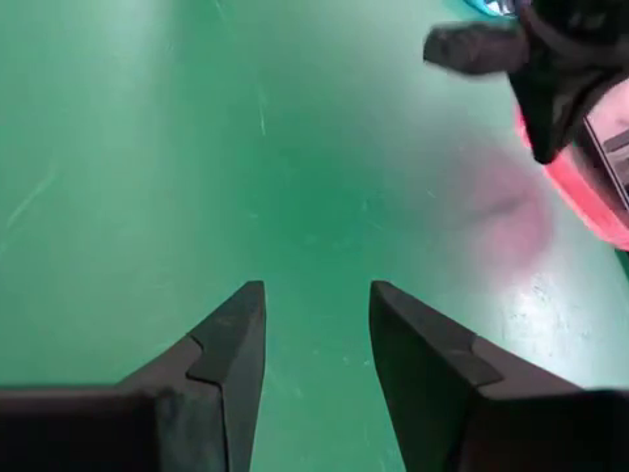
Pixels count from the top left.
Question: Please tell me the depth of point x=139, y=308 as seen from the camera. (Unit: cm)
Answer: 17.4 centimeters.

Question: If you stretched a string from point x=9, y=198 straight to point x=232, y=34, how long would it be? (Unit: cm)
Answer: 17.5 centimeters.

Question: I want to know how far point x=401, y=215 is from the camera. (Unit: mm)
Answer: 290 millimeters.

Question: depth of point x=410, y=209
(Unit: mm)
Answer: 299 millimeters.

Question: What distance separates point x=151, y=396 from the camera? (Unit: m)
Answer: 0.037 meters.

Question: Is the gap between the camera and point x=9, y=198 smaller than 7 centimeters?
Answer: Nope.

